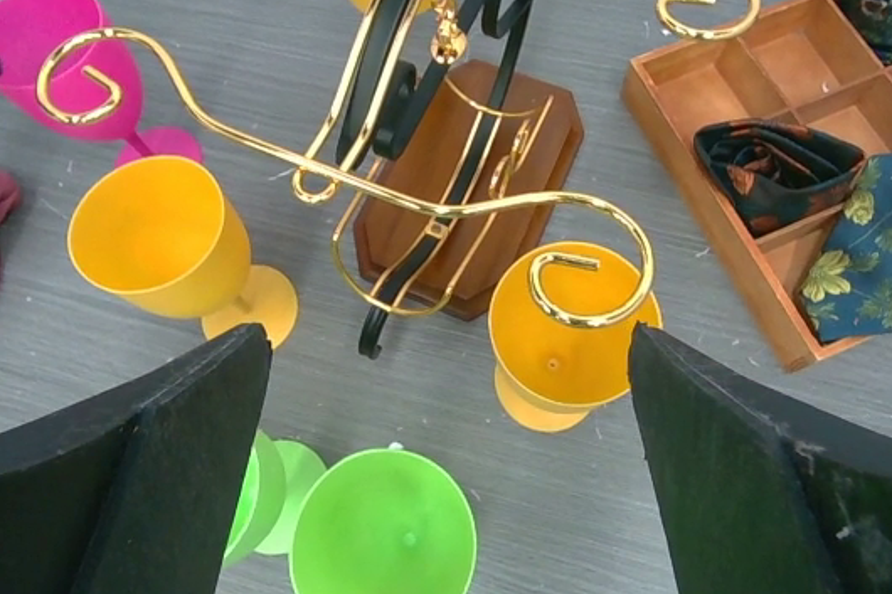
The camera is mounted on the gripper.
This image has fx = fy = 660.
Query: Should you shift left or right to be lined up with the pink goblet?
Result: The side of the gripper that the pink goblet is on is the left.
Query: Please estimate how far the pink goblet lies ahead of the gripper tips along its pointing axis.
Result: The approach-axis offset between the TCP and the pink goblet is 12.2 in.
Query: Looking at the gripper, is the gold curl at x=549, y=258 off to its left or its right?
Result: In this image, the gold curl at x=549, y=258 sits on the gripper's right.
